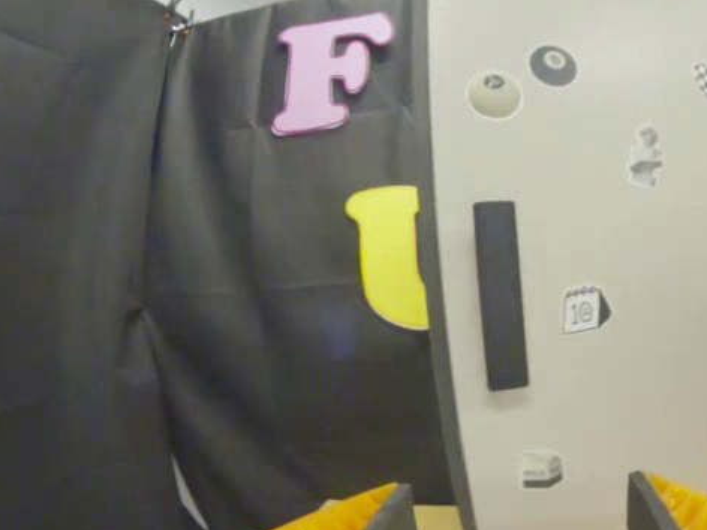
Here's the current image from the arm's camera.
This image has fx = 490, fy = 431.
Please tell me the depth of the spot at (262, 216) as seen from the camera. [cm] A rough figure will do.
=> Roughly 106 centimetres from the viewpoint.
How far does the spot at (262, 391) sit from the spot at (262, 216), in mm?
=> approx 432 millimetres
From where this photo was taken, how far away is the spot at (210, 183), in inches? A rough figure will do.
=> About 43 inches.
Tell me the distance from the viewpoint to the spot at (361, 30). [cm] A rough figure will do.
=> I'd say 108 centimetres.
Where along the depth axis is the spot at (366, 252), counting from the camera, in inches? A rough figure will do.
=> About 39 inches from the camera.
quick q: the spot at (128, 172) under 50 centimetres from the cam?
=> no
